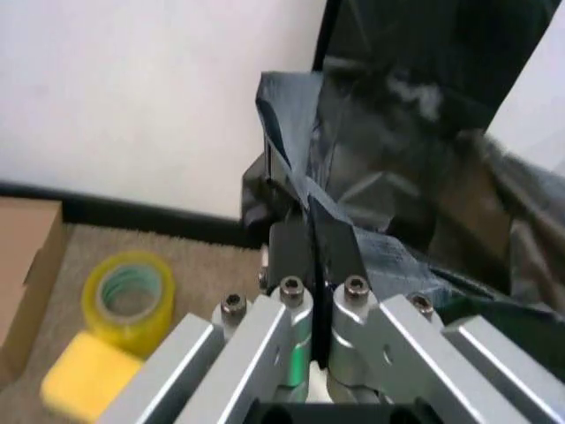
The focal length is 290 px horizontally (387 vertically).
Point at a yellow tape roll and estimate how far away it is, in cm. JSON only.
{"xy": [138, 333], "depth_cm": 39.5}
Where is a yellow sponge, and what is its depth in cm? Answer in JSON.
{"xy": [93, 370], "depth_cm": 35.9}
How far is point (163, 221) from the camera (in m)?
0.535
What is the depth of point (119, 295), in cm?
44.7
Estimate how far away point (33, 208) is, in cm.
43.7
